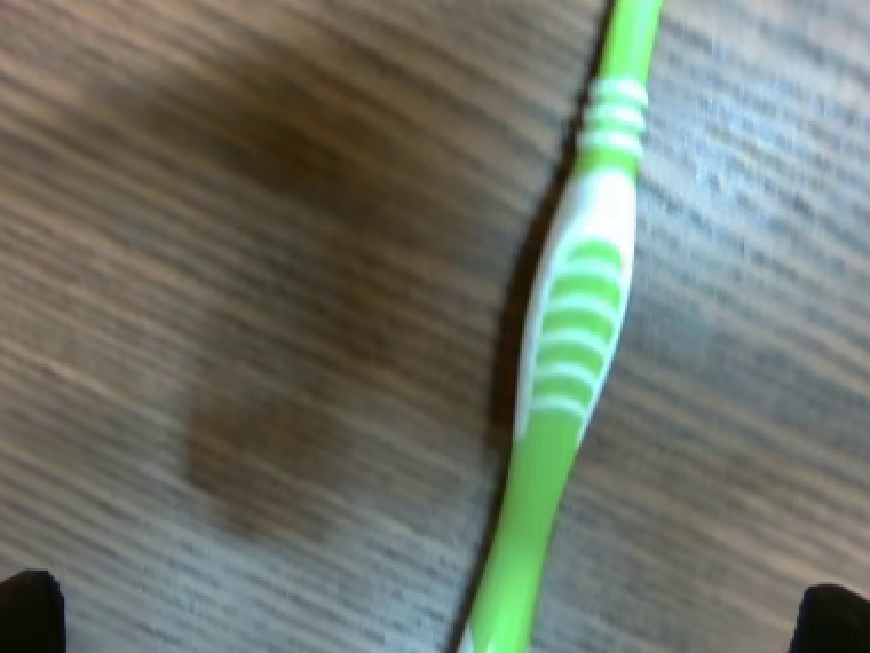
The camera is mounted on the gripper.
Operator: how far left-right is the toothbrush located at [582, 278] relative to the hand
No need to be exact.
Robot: For the toothbrush located at [582, 278]: 2 cm right.
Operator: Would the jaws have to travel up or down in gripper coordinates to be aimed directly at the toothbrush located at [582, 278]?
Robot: It's up in the gripper's frame.
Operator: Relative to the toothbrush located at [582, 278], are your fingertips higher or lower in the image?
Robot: The fingertips are lower in the image.
